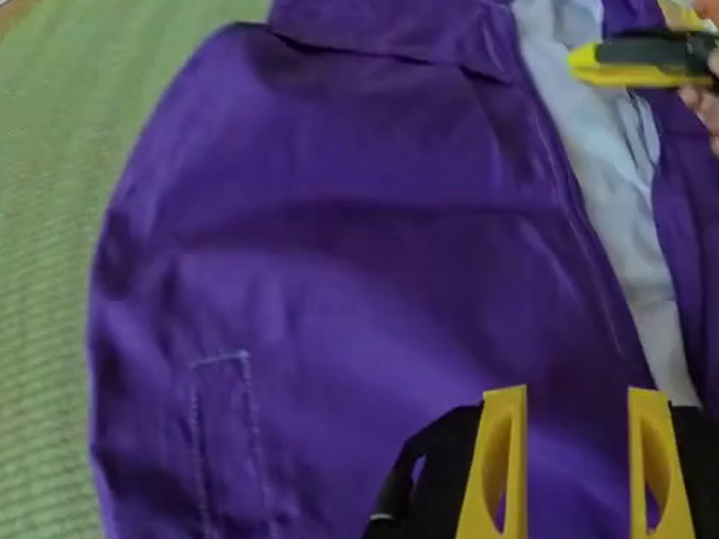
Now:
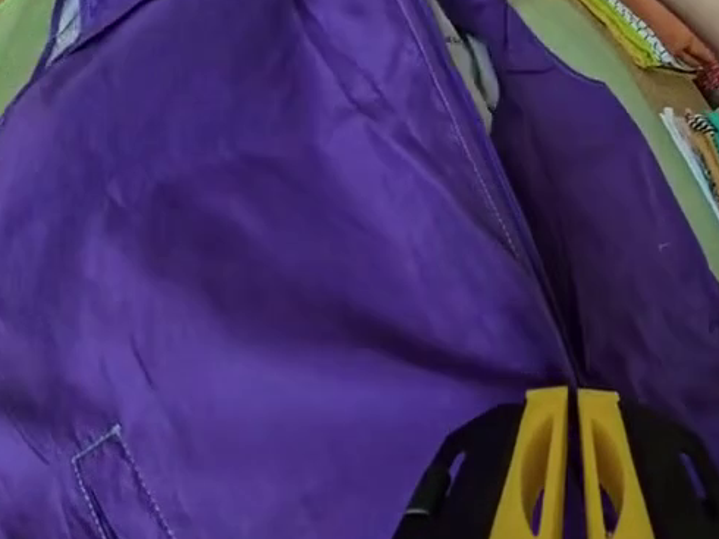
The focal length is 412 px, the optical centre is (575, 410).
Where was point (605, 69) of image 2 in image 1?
out of view
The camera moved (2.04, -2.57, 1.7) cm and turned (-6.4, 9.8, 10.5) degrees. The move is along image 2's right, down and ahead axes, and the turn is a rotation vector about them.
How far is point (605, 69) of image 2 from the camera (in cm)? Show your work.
In image 1: out of view, so can't triangulate
Depth by eye: about 49.0 cm
